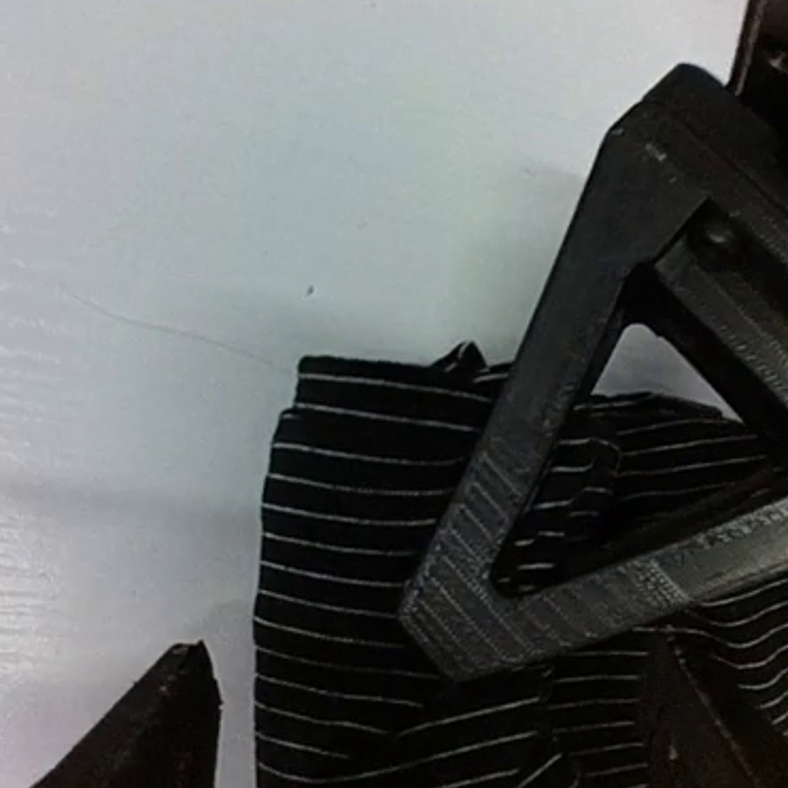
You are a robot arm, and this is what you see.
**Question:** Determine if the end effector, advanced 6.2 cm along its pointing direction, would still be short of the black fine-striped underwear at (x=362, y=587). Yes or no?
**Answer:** no

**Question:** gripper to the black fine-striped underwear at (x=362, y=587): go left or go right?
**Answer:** left

